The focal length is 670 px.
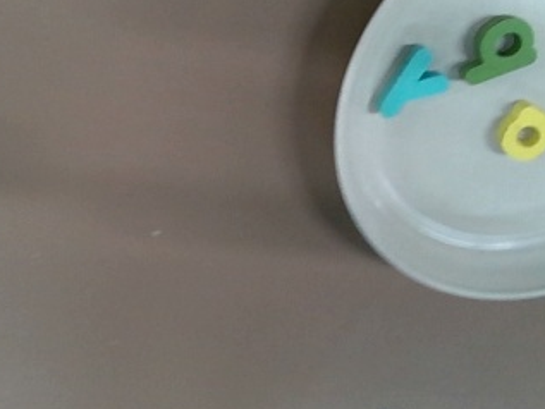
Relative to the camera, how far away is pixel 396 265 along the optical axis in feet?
1.075

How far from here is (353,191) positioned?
0.308 meters

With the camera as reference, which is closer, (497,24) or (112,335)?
(497,24)

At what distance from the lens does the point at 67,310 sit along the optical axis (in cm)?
34.9

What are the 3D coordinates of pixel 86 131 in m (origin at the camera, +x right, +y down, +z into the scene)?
(-0.085, -0.034, 0.300)

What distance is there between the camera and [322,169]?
1.070 ft

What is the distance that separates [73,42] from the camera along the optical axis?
279 mm

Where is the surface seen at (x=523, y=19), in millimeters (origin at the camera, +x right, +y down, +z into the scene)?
(109, -81, 294)

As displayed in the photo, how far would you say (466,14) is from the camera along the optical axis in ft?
0.950

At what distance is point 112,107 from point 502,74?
0.580 ft

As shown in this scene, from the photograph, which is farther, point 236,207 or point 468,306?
point 468,306

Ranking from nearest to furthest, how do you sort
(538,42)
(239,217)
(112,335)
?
(538,42), (239,217), (112,335)

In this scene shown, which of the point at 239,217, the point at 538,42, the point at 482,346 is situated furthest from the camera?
the point at 482,346

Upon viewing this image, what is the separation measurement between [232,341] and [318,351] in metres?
0.050

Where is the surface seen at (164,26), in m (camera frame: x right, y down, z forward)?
(-0.047, -0.076, 0.281)

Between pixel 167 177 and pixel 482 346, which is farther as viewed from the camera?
pixel 482 346

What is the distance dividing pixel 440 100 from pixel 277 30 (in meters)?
0.082

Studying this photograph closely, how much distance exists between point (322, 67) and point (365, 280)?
0.124 metres

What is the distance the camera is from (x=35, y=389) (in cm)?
37.5

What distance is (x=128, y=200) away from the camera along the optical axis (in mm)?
321

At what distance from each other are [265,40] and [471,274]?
0.162m

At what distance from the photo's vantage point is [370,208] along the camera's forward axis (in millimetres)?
319

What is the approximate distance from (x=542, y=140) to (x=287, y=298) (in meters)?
0.150
